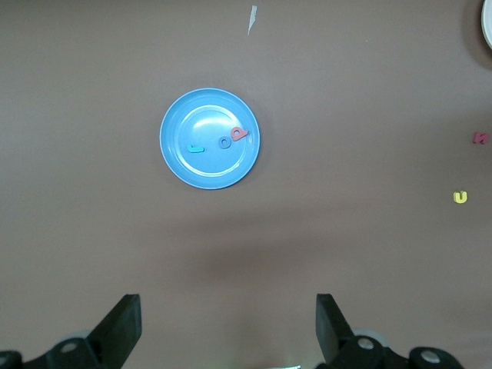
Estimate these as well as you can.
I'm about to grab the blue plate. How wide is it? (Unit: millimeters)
196 millimeters or so.

